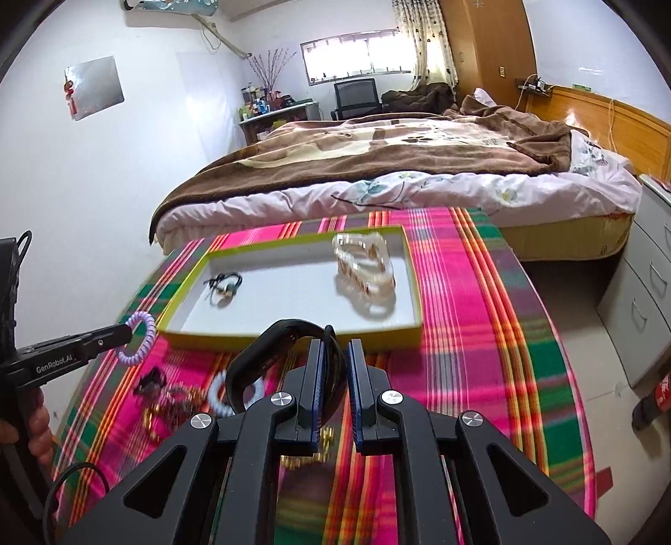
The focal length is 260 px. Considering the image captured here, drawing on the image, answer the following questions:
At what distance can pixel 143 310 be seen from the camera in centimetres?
32.9

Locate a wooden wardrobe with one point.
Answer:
(487, 44)

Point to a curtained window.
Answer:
(356,57)

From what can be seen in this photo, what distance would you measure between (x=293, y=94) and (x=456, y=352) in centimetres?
298.6

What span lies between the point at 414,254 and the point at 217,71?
8.868 ft

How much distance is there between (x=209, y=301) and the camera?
1.013 ft

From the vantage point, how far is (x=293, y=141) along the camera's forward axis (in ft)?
3.766

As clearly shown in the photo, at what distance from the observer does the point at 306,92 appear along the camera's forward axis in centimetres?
231.6

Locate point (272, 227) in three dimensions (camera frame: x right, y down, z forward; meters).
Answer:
(-0.108, -0.079, 0.439)

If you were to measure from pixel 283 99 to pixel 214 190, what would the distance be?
7.149 feet

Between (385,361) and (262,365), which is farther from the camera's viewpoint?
(385,361)

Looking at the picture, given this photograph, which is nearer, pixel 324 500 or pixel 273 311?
pixel 324 500

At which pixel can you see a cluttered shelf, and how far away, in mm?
(271,113), 2162 mm

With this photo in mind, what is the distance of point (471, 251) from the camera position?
0.290 m

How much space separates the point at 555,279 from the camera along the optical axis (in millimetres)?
729

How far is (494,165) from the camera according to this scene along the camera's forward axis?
655 millimetres

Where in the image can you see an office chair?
(356, 97)

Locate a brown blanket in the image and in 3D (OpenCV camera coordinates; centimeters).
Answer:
(356, 154), at (7.5, -42.4, 86.8)

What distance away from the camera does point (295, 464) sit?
148 millimetres

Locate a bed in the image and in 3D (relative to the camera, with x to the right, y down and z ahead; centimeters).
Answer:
[377, 167], at (12.1, -30.3, 70.6)

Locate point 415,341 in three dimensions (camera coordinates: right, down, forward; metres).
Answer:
(0.065, 0.055, 0.199)

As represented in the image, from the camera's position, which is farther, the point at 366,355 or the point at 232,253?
the point at 232,253

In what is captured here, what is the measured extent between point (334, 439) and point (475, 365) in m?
0.126
